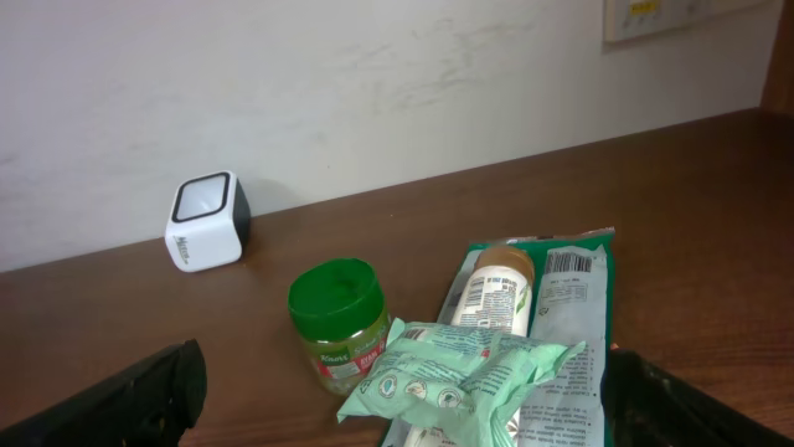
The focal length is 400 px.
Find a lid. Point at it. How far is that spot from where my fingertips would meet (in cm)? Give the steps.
Where the fingertips would meet: pixel (392, 370), depth ≈ 9.5 cm
Lid: pixel (335, 303), depth ≈ 26.7 cm
Ahead = object depth − fingertip depth = 26.7 − 9.5 = 17.2 cm
Right of the fingertips ≈ -3.8 cm
Down from the fingertips ≈ 1.9 cm
Total distance = √(ahead² + right² + down²) = √(17.2² + (-3.8)² + 1.9²) = 17.7 cm
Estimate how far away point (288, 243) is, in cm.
53.8
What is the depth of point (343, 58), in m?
0.54
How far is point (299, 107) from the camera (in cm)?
57.2
